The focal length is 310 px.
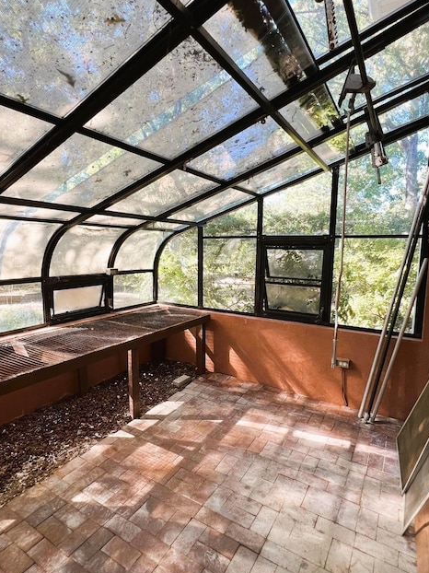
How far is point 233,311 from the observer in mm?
5072

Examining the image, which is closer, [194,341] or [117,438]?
[117,438]

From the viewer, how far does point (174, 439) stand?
3.35m

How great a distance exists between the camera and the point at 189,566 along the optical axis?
2016 mm

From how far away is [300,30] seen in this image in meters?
1.87

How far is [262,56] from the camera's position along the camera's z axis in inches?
78.2

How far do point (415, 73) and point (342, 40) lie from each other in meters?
0.92

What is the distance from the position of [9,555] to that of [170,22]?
3402 millimetres

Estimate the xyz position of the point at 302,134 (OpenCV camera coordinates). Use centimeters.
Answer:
(86, -149, 304)

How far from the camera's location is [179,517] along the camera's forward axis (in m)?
2.38

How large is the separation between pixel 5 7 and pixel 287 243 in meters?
3.73

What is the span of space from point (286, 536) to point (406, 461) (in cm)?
139

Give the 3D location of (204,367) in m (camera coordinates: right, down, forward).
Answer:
(-0.16, 1.34, 5.14)

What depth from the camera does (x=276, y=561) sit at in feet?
6.75

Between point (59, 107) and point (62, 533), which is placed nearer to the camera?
point (59, 107)

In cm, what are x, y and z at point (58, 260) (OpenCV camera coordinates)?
(-213, -36, 421)

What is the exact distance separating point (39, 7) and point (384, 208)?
3723 millimetres

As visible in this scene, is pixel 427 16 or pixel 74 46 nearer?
pixel 74 46

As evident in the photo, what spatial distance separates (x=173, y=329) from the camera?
436 cm

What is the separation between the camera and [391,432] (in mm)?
3527

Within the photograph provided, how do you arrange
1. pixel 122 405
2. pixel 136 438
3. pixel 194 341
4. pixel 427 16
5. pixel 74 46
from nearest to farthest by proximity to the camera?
pixel 74 46 < pixel 427 16 < pixel 136 438 < pixel 122 405 < pixel 194 341

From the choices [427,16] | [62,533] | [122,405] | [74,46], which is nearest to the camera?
[74,46]

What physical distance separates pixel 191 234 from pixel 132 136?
2.99 metres
